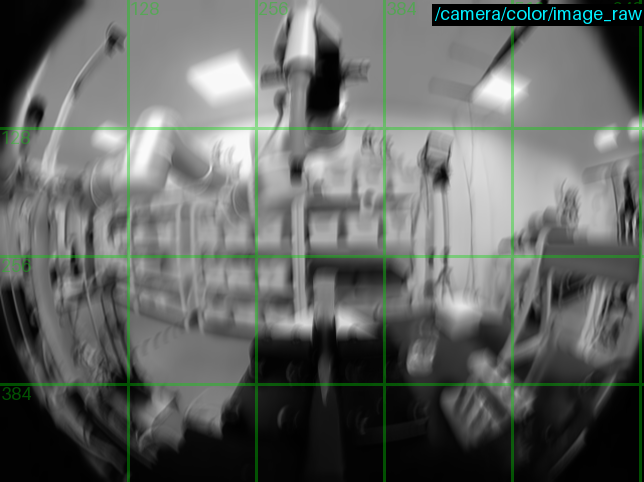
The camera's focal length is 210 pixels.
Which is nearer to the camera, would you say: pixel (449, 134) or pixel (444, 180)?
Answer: pixel (444, 180)
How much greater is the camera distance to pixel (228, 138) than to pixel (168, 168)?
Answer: 2.13 metres
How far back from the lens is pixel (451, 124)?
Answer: 2.23 metres
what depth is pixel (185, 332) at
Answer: 1.73 metres
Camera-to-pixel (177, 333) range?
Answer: 1.68 metres
